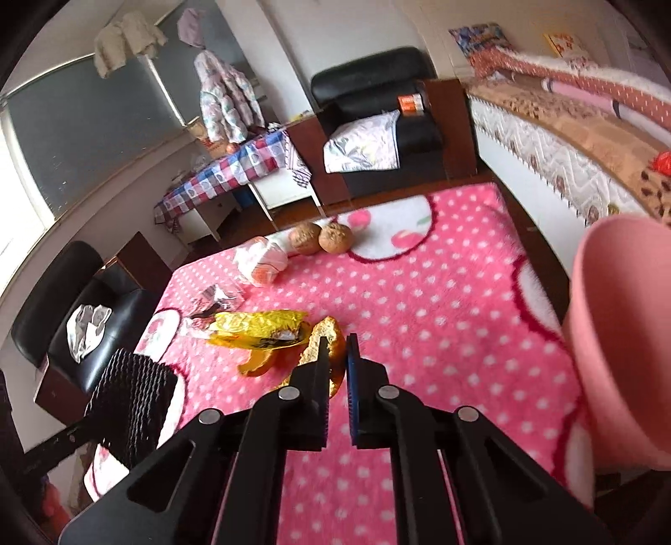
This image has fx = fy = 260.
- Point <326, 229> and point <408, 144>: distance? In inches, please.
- about 42.2 inches
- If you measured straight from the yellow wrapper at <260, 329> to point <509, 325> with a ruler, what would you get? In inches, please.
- about 7.6 inches
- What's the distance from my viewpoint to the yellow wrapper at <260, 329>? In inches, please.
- about 8.1 inches
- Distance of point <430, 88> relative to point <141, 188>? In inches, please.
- about 81.4 inches
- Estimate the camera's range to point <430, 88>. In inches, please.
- about 35.4 inches
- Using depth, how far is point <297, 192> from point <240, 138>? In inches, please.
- about 21.8 inches
